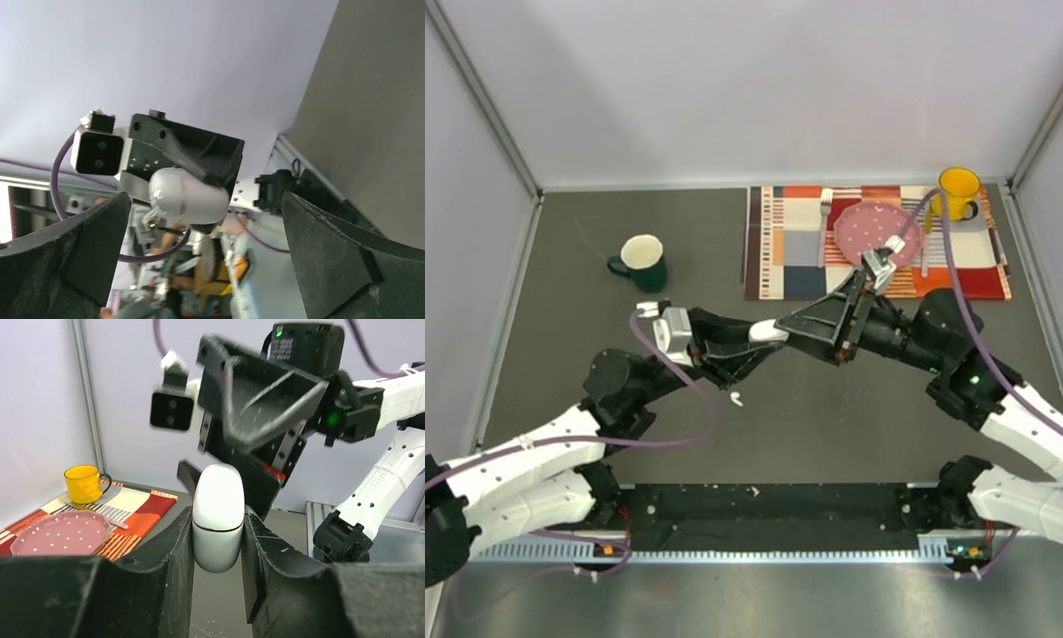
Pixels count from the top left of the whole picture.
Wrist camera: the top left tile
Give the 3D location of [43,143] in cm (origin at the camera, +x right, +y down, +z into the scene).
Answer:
(-48.6, -5.3, 74.1)

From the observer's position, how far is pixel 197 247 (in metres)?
1.479

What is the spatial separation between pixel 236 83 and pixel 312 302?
2.230 feet

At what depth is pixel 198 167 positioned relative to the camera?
0.153m

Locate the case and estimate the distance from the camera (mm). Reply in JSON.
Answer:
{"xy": [188, 194], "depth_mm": 138}

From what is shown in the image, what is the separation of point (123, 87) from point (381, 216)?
64.9 centimetres

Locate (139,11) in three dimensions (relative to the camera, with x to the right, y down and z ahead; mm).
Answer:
(-174, -360, 617)

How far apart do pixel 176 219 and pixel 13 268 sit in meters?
0.085

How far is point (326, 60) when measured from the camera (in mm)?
633

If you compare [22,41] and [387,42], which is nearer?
[387,42]

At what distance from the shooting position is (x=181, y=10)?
0.629 m

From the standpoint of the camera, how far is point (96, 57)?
65.4 cm

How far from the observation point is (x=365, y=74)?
0.497 m

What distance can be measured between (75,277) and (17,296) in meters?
0.027

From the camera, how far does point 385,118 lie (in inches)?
17.13

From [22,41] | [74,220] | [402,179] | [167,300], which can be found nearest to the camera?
[74,220]

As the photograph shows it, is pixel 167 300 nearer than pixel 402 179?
No

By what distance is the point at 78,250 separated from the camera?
9.0 centimetres
